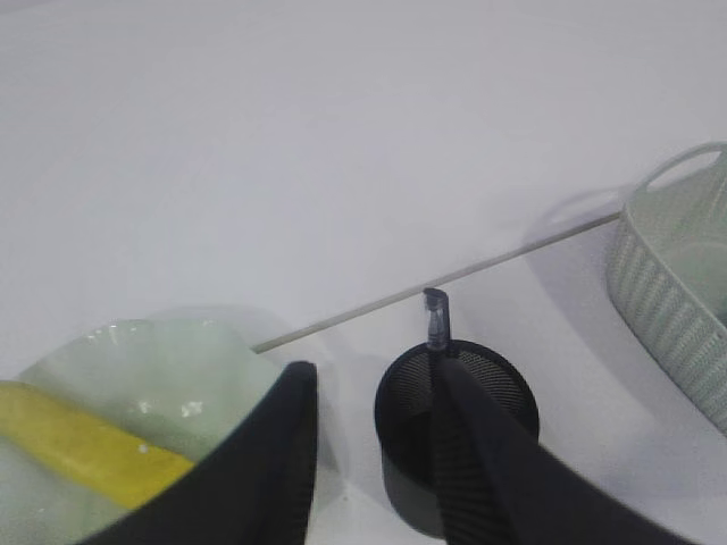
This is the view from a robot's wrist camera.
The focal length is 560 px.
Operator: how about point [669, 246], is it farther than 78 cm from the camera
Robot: No.
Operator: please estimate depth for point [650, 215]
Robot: 41.1 cm.
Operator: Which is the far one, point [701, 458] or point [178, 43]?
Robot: Point [178, 43].
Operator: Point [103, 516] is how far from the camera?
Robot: 35.5 cm.
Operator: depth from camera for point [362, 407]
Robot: 39.2 cm.
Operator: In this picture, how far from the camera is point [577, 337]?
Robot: 41.5 cm.
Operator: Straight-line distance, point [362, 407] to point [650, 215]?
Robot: 25.0 cm.
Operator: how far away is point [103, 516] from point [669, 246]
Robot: 45.3 cm.
